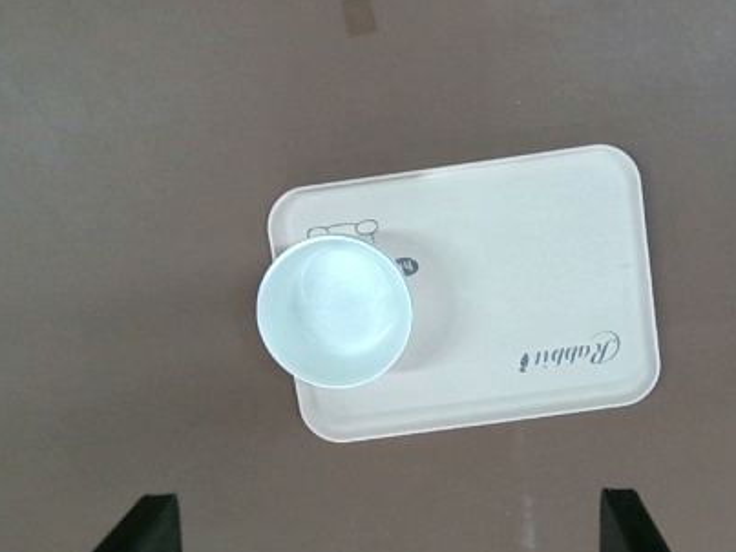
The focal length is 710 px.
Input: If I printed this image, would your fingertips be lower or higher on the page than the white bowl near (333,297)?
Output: lower
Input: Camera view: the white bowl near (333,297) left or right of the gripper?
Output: left
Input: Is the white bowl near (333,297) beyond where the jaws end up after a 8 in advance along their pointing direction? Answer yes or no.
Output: yes
